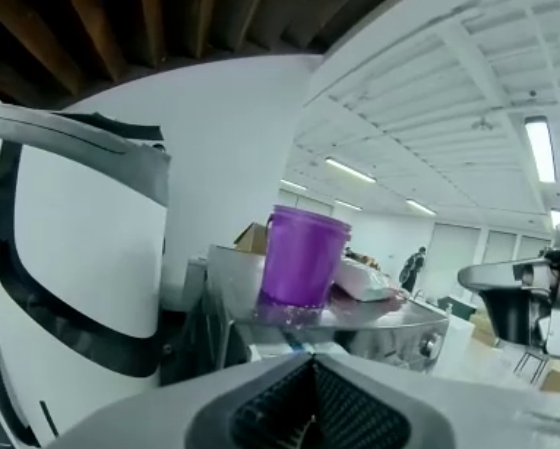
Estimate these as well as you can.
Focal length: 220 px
Query: What distance is point 243,252 from the camera at? Measure in meters.
Result: 0.77
Query: Estimate the camera's range to point 345,196. Measure in meters.
Result: 5.72
Query: What is the distance between the camera and point 258,54? Measure in meters.
Result: 1.50
Query: what is distance of point 222,252 to the camera
Measure in meters.
Result: 0.68
Query: Report the depth value at point 322,152. Measure in meters.
Result: 4.12
